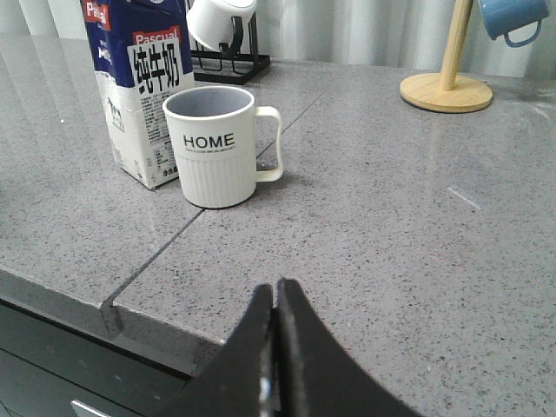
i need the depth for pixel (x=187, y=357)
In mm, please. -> 316 millimetres
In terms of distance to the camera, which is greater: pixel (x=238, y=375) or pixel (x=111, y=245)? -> pixel (x=111, y=245)
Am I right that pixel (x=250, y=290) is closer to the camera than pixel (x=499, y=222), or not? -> yes
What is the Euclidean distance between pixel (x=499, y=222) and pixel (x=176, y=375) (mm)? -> 313 millimetres
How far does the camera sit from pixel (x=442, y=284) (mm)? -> 323 millimetres
